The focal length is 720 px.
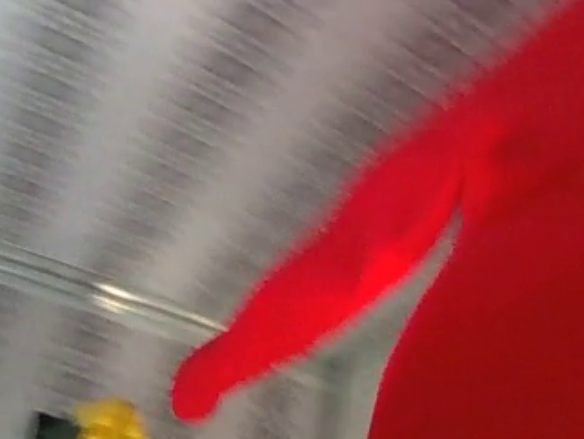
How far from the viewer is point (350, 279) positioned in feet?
0.973

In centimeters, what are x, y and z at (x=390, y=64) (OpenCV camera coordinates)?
(8.3, -13.0, 60.0)

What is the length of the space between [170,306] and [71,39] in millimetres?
457

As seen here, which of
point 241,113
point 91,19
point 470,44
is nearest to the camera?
point 470,44

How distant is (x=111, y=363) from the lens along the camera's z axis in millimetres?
953

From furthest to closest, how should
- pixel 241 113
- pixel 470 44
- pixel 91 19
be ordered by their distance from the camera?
pixel 241 113, pixel 91 19, pixel 470 44

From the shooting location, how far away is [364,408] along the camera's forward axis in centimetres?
89.0

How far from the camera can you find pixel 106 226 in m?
0.872

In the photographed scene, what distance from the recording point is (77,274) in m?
0.961

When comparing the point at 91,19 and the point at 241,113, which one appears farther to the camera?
the point at 241,113

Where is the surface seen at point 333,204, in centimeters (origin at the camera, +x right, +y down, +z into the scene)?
(4.6, -1.6, 77.4)

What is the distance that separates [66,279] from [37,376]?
12.7cm

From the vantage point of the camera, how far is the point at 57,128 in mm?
740

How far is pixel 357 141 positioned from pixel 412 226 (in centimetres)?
42.7

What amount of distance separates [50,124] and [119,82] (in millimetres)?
108

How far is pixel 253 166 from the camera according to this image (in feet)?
2.434

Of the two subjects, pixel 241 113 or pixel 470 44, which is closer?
pixel 470 44

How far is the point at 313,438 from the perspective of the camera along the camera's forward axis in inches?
40.29

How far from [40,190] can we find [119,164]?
0.386 ft

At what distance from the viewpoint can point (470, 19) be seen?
0.549m

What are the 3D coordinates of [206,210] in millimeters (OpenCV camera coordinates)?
(-94, -10, 819)

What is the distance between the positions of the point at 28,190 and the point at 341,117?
38.5 cm
